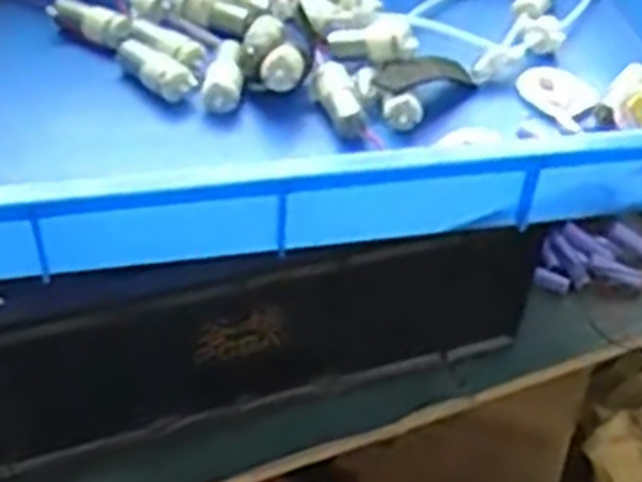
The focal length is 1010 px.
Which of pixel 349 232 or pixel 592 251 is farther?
pixel 592 251

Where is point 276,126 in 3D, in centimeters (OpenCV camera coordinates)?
(-3.3, -8.6, 75.5)

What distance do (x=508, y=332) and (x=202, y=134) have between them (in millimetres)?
289

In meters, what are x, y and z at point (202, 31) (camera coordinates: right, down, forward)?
(-0.093, -0.165, 0.798)

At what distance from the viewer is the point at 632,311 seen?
85.8cm

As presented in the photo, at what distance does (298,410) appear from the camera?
76.5 centimetres

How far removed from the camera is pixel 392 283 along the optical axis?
71.9cm

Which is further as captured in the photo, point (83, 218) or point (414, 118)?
point (414, 118)

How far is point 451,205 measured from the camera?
64.0cm

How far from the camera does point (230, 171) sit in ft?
1.978

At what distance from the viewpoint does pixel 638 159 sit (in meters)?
0.636

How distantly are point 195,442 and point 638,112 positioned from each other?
40.3 centimetres

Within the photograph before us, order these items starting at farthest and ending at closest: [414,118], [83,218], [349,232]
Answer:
1. [414,118]
2. [349,232]
3. [83,218]

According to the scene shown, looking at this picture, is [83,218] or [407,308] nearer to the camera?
[83,218]

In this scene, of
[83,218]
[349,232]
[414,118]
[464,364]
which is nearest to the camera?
[83,218]

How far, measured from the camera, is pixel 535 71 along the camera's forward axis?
777 mm

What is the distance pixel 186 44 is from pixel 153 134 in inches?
3.11

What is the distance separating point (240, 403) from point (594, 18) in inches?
17.55

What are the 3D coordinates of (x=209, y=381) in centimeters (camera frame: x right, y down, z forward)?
(-8.3, 10.5, 77.2)

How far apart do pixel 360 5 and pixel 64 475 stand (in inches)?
15.96

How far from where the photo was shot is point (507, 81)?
78.9 centimetres

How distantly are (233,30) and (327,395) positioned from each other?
0.966ft

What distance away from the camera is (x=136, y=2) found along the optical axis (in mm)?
811
